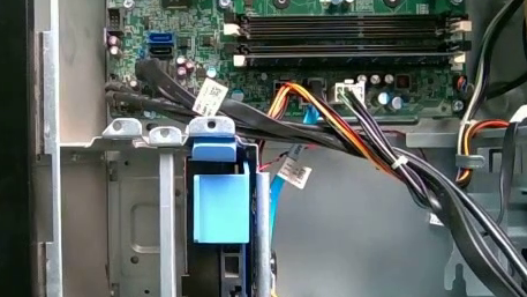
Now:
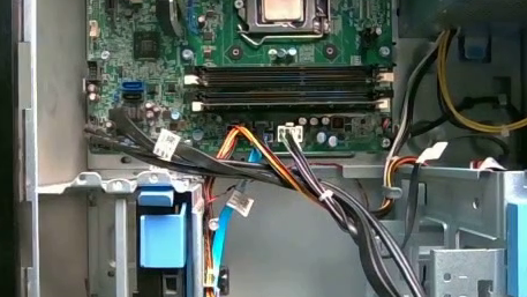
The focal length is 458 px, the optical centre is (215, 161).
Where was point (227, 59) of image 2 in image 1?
[272, 8]
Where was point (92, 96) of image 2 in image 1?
[114, 50]
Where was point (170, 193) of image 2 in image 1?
[232, 145]
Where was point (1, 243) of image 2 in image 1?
[12, 208]
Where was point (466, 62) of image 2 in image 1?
out of view
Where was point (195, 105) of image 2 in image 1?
[237, 59]
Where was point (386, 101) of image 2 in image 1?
[464, 53]
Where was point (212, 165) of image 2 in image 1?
[265, 124]
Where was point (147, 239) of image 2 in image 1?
[202, 206]
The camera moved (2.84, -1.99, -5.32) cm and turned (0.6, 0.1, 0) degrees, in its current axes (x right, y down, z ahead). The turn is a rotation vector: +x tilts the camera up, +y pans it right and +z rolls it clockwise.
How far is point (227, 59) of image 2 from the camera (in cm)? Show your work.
Match in image 1: (272, 8)
Lens distortion: small
Without the rotation = (272, 8) rotated by (-0.6, -0.1, 0) degrees = (271, 13)
Disparity in y = 13 - 59 = -46 px
Pixels from centre = 13 - 161 = -148 px
Depth = (focal length * move down - pixels from centre * move ahead) / disparity = (458 * (-1.99) - (-148) * (-5.32)) / (-46) = (-911.42 - 787.36) / (-46) = -1698.78 / (-46) = 36.9 cm
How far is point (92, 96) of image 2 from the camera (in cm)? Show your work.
Match in image 1: (114, 50)
Lens distortion: small
Without the rotation = (114, 50) rotated by (-0.6, -0.1, 0) degrees = (113, 55)
Disparity in y = 55 - 96 = -41 px
Pixels from centre = 55 - 161 = -106 px
Depth = (focal length * move down - pixels from centre * move ahead) / disparity = (458 * (-1.99) - (-106) * (-5.32)) / (-41) = (-911.42 - 563.92) / (-41) = -1475.34 / (-41) = 36.0 cm
